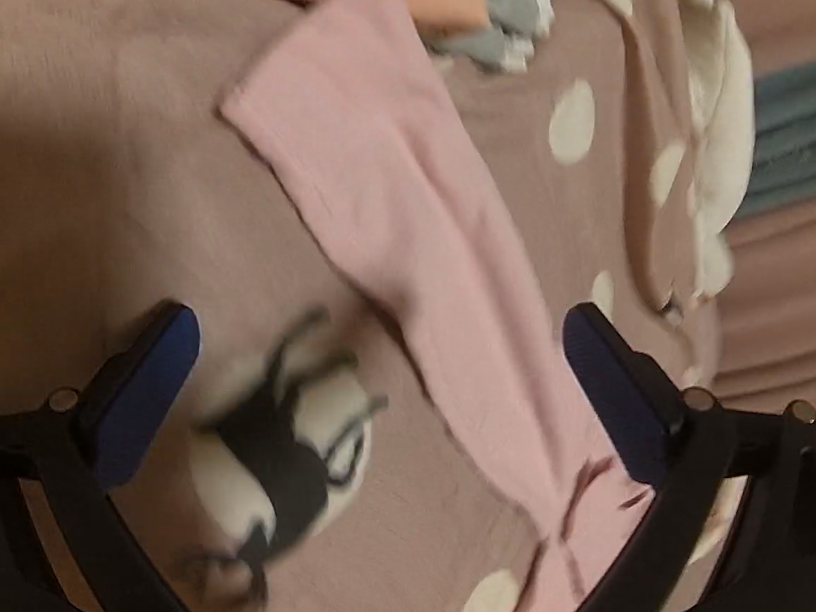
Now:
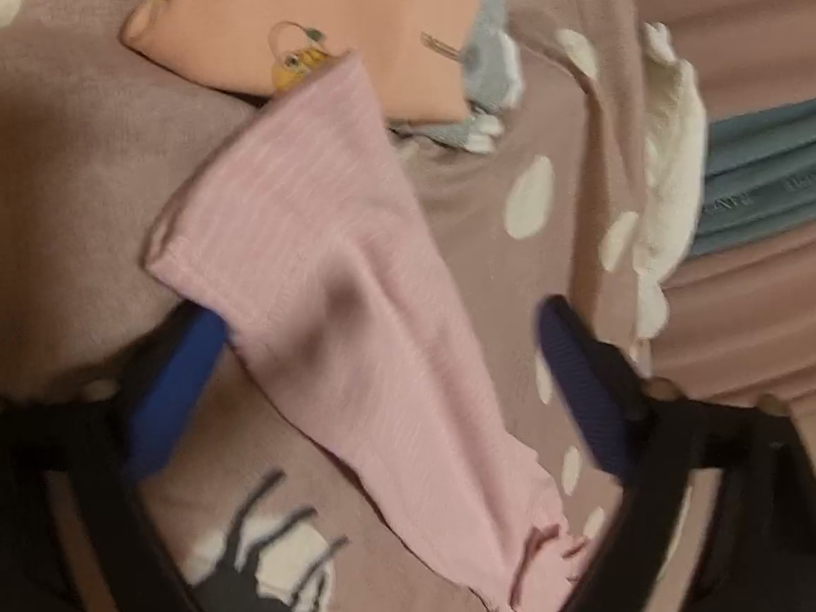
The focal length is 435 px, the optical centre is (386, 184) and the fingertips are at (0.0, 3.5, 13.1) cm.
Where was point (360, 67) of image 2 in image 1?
out of view
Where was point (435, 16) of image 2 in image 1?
out of view
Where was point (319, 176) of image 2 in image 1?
[360, 61]
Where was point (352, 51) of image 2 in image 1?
out of view
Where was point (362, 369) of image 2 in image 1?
[405, 234]
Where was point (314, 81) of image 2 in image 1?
out of view
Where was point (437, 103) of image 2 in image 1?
[460, 10]
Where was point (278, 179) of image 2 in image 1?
[325, 59]
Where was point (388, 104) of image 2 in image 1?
[415, 6]
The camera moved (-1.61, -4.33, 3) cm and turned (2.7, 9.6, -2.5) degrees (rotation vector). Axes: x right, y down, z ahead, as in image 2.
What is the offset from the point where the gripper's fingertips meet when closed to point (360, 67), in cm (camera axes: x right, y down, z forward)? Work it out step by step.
In image 1: out of view, so can't triangulate
Depth by eye ≈ 15.5 cm
Right of the camera = (x − centre x) × depth ÷ focal length = (360 − 386) × 15.5 ÷ 435 = -0.9 cm
Down from the camera = (y − centre y) × depth ÷ focal length = (67 − 184) × 15.5 ÷ 435 = -4.2 cm
From the fingertips = (right, down, depth) − fingertips = (-0.9, -4.2, 15.5) − (0.0, 3.5, 13.1) = (-0.9, -7.7, 2.4) cm
Between the fingers? no
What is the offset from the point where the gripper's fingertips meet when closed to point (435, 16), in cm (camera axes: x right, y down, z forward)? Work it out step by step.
In image 1: out of view, so can't triangulate
Depth by eye ≈ 18.1 cm
Right of the camera ≈ 2.2 cm
Down from the camera ≈ -7.4 cm
From the fingertips = (right, down, depth) − fingertips = (2.2, -7.4, 18.1) − (0.0, 3.5, 13.1) = (2.2, -10.9, 5.0) cm
Between the fingers? no
